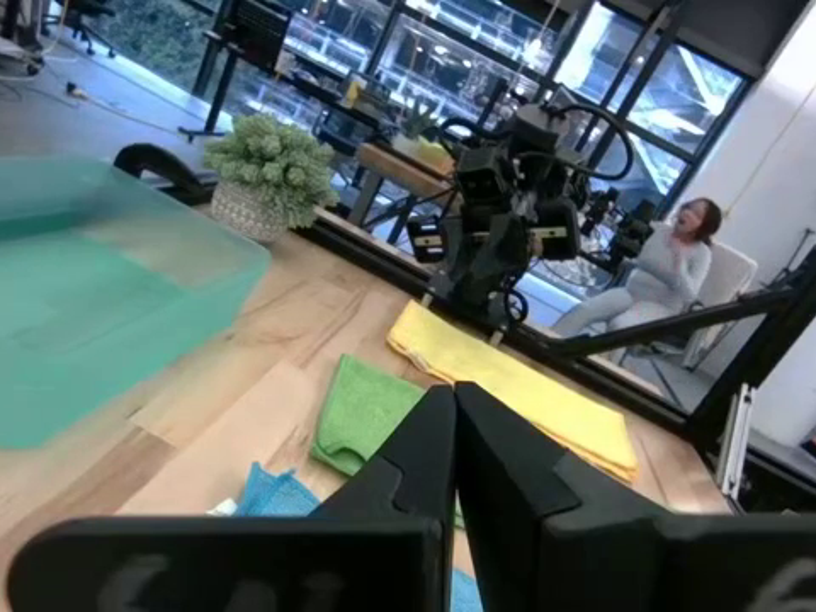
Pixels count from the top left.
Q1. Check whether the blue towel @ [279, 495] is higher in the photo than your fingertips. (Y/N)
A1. N

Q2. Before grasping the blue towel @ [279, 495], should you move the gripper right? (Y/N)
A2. N

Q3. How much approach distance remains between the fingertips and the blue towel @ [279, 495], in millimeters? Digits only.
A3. 144

